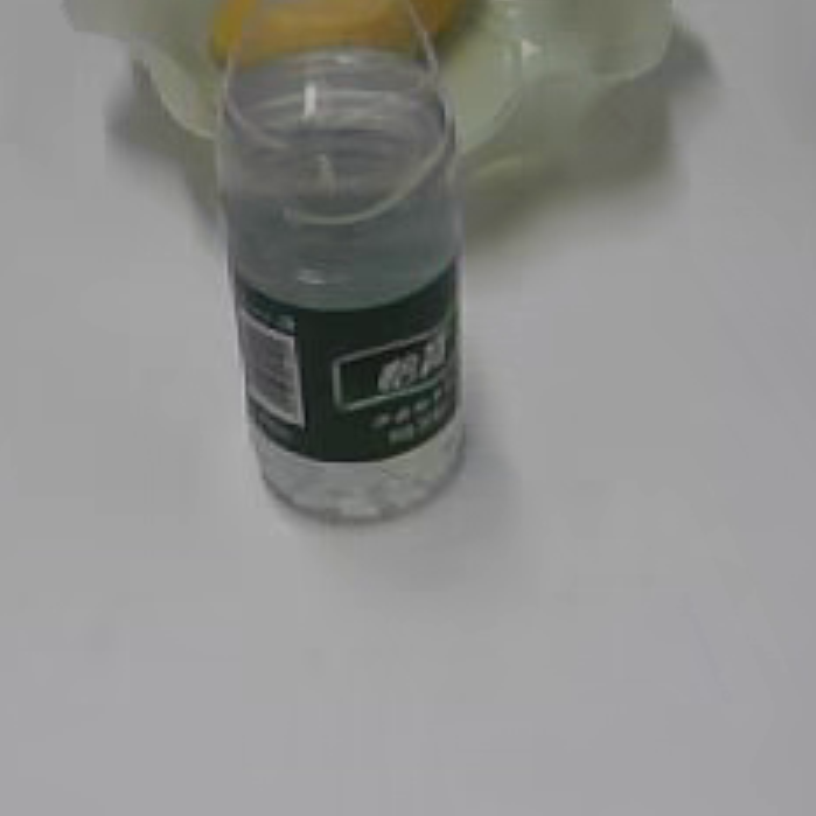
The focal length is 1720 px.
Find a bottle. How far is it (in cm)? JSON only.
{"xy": [337, 141], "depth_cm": 39.5}
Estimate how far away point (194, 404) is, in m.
0.507
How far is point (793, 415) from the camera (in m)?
0.501
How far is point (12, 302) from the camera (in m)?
0.537
